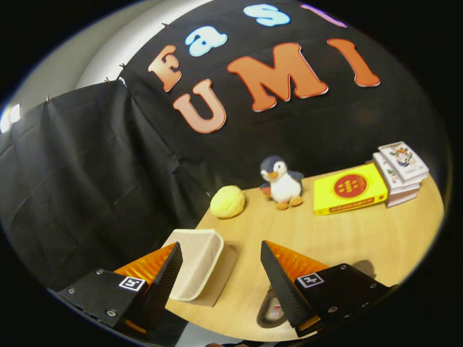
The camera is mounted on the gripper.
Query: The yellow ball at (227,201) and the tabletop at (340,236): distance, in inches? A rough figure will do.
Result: The distance is about 19 in.
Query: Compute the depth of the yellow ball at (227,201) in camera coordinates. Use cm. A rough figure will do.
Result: Depth: 68 cm.
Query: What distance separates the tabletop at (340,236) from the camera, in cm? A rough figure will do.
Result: Approximately 34 cm.
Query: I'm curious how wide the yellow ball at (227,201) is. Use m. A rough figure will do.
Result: 0.18 m or so.
